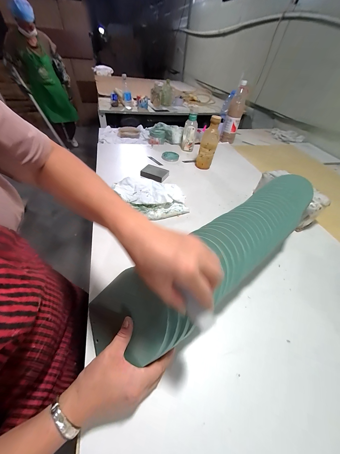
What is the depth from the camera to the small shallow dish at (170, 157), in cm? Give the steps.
Edges: (161, 155), (178, 158)
Physical span across the line of sight ≈ 8.5 cm
Span in the image = √((178 - 161)² + (158 - 155)²) = 17 px
Focal length ≈ 170 px
Distance = focal length × physical span / span in the image = 170 × 8.5 / 17 = 85.0 cm
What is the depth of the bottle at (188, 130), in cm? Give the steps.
Edges: (193, 112), (186, 152)
Physical span across the line of sight ≈ 20.0 cm
Span in the image = √((193 - 186)² + (152 - 112)²) = 41 px
Distance = focal length × physical span / span in the image = 170 × 20.0 / 41 = 82.9 cm
